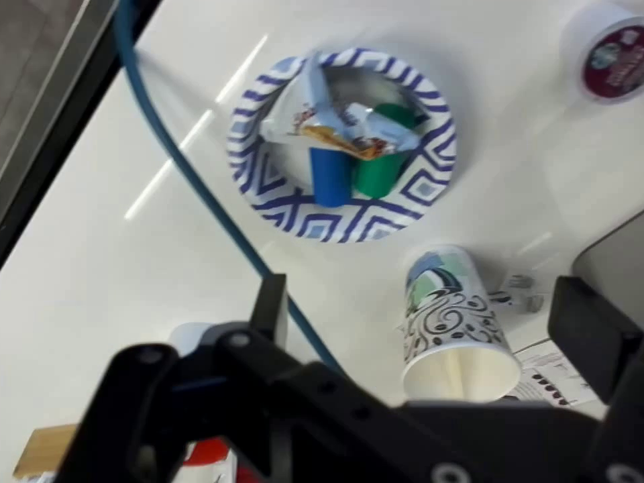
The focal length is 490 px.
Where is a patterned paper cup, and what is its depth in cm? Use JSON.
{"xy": [450, 316], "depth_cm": 35.8}
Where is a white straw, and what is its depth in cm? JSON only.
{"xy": [453, 376], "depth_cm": 39.9}
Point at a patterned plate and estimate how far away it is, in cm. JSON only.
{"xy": [440, 143], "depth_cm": 31.8}
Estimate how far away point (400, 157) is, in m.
0.344
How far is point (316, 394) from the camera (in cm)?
8.9
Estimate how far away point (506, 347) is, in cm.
34.5
